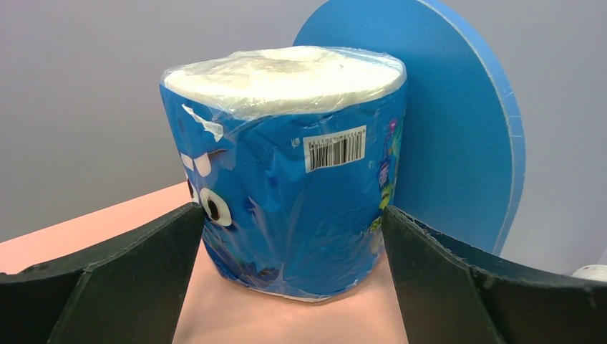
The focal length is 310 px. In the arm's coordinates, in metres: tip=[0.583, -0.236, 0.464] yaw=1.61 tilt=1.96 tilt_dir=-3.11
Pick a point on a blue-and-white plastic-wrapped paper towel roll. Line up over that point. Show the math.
Blue-and-white plastic-wrapped paper towel roll: pixel (285, 115)
Going straight down, the gripper lands at: (291, 211)
Offset right in the picture: about 0.001 m
Offset up in the picture: about -0.029 m (measured in the arm's xy plane; from this camera angle, the point appears above the landing spot)
Picture right, in the arm's axes = (cos(yaw), sin(yaw)) = (cos(1.61), sin(1.61)) = (-0.039, 0.999)
Picture up, in the arm's axes = (-sin(yaw), cos(yaw)) = (-0.999, -0.039)
Move = offset right * picture right + offset up * picture up = 0.001 * (-0.039, 0.999) + (-0.029) * (-0.999, -0.039) = (0.029, 0.002) m
New position = tip + move = (0.583, -0.236) + (0.029, 0.002) = (0.612, -0.234) m
Distance to move = sqrt(0.029^2 + 0.002^2) = 0.029 m
Lined up before the move (within 0.02 m)? 0.029 >= 0.02, so no
